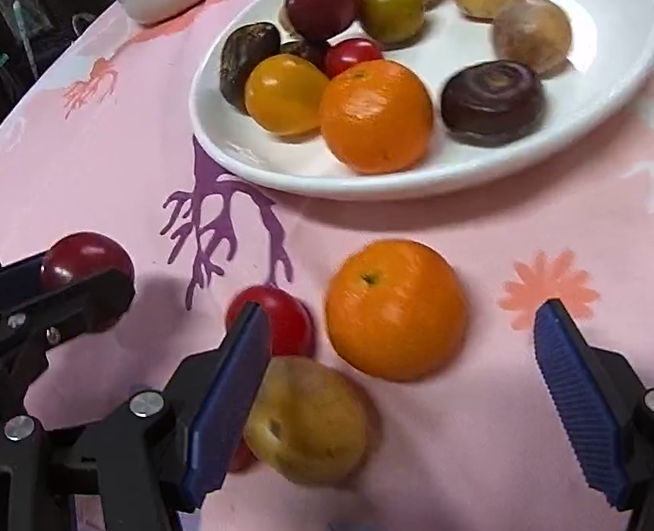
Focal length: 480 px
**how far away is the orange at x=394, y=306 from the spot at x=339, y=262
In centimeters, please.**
About 5.7 cm

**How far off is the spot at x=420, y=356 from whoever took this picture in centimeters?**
About 13.3 cm

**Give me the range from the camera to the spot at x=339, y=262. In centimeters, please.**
About 18.6 cm

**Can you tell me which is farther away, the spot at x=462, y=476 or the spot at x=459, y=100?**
The spot at x=459, y=100

